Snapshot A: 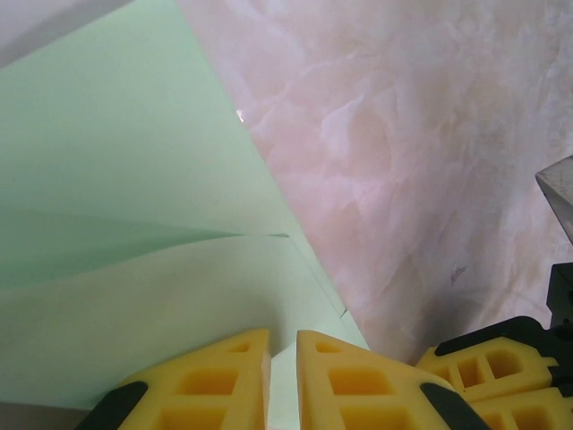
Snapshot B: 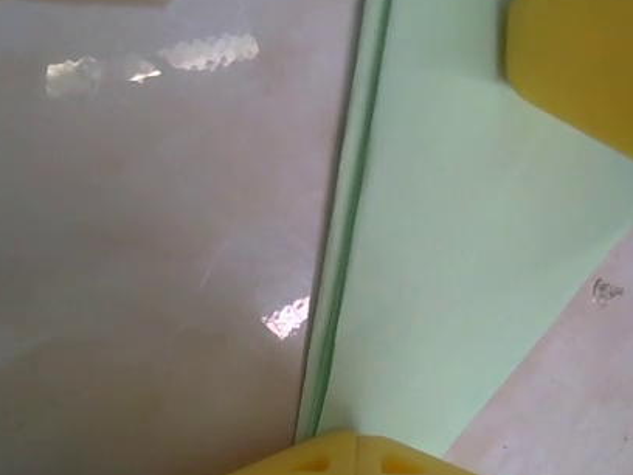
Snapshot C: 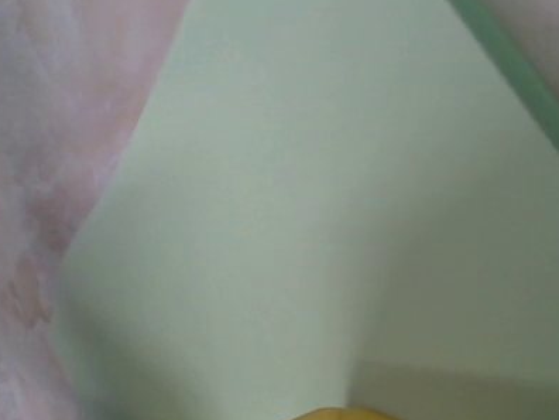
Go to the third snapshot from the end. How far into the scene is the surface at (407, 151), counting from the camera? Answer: ~0.128 meters
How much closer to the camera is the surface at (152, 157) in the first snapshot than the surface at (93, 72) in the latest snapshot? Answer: 0.066 meters
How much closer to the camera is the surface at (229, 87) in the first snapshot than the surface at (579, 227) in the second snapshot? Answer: 0.036 meters
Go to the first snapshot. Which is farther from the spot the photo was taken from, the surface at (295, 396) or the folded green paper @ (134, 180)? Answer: the surface at (295, 396)
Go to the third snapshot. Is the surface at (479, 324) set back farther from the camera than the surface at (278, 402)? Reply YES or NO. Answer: NO
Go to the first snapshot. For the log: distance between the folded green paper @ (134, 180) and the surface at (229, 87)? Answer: ~0.030 meters
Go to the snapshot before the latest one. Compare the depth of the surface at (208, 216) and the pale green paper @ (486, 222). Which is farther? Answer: the pale green paper @ (486, 222)
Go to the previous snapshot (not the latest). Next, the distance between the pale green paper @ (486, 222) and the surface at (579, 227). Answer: ~0.027 meters
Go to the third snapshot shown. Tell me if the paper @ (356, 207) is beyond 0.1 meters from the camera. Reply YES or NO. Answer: NO
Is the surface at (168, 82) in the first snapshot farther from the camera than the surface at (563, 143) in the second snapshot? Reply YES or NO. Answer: NO
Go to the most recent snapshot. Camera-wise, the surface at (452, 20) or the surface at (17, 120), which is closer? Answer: the surface at (452, 20)
